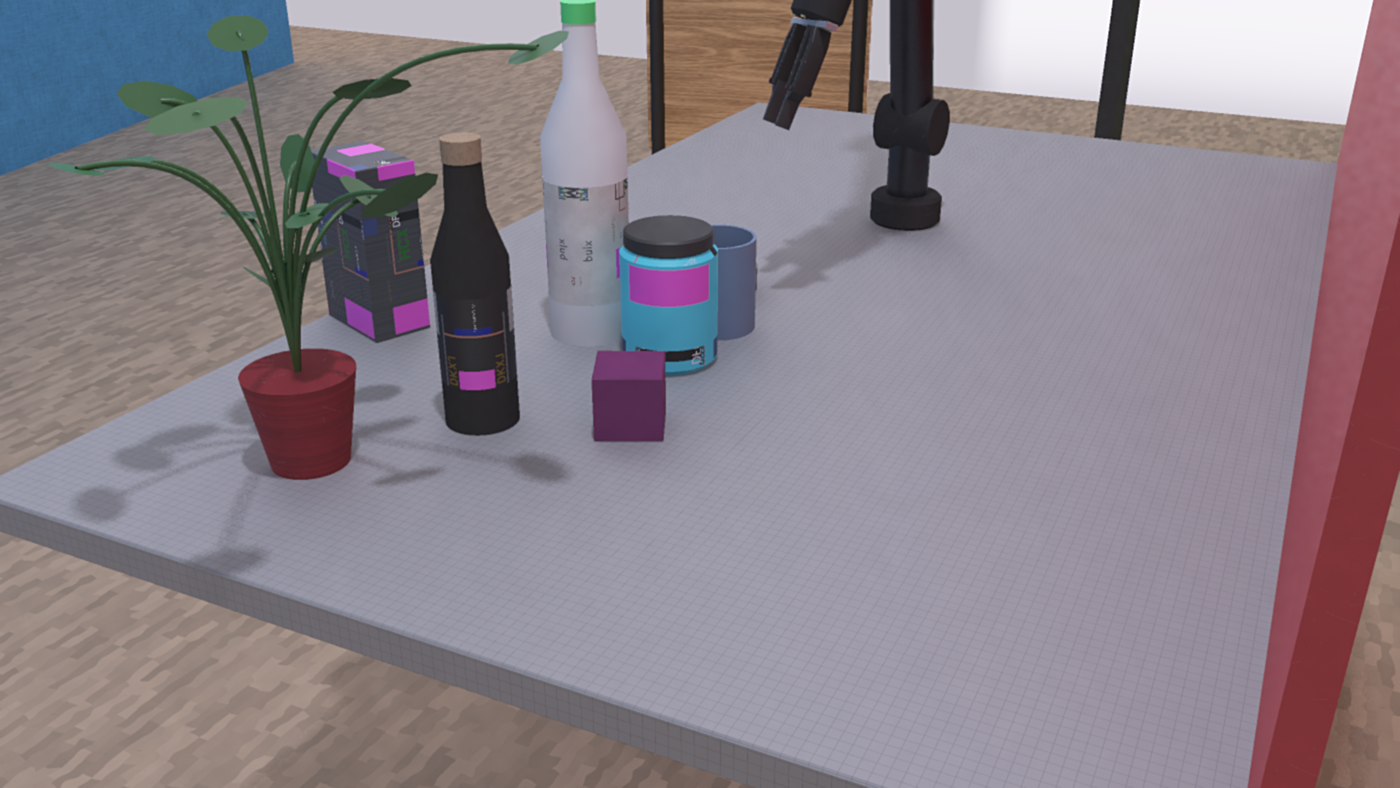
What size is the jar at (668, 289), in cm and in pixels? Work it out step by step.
Physical size ≈ 13.8 cm
Opposite edges: (668, 215), (668, 374)
Size in pixels = 374 - 215 = 159 px
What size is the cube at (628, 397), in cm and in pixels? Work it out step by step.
Physical size ≈ 7.1 cm
Opposite edges: (628, 351), (628, 440)
Size in pixels = 440 - 351 = 89 px
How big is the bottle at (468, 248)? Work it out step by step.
Physical size ≈ 23.6 cm
Opposite edges: (460, 133), (482, 435)
Size in pixels = sqrt((482 - 460)^2 + (435 - 133)^2) = 303 px
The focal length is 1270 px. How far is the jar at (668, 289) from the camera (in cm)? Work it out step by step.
Distance from the camera = focal length * physical size / size in pixels = 1270 * 13.8 / 159 = 110.2 cm
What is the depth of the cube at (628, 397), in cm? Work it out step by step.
Distance from the camera = focal length * physical size / size in pixels = 1270 * 7.1 / 89 = 101.3 cm
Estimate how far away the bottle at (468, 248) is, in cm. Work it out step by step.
Distance from the camera = focal length * physical size / size in pixels = 1270 * 23.6 / 303 = 98.9 cm
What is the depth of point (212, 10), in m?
5.295
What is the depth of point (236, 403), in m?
1.062
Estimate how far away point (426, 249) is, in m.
3.532
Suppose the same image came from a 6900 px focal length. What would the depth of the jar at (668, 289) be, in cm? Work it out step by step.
Distance from the camera = focal length * physical size / size in pixels = 6900 * 13.8 / 159 = 598.9 cm
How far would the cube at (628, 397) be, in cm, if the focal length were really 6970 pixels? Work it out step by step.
Distance from the camera = focal length * physical size / size in pixels = 6970 * 7.1 / 89 = 556.0 cm
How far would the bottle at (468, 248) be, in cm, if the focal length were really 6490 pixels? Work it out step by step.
Distance from the camera = focal length * physical size / size in pixels = 6490 * 23.6 / 303 = 505.5 cm
